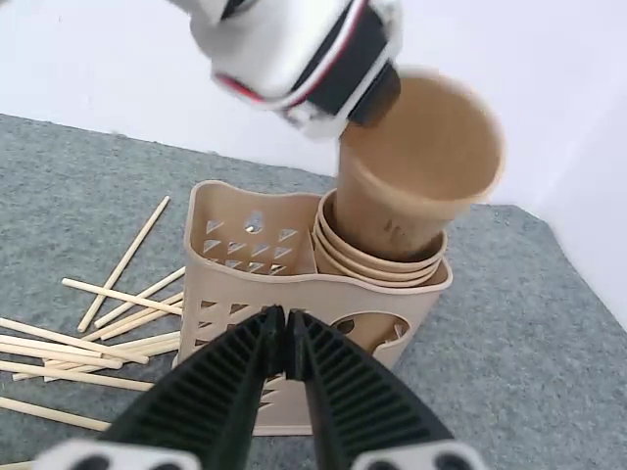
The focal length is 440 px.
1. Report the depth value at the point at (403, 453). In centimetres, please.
It's 7.5 centimetres away.
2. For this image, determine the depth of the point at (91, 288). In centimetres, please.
The camera is 35.2 centimetres from the point at (91, 288).
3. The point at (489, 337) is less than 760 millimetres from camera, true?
Yes.
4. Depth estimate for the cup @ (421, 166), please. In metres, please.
It's about 0.235 metres away.
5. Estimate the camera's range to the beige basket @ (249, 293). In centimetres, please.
21.4 centimetres or so.
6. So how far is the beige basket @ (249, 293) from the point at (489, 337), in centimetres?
Just about 32.6 centimetres.
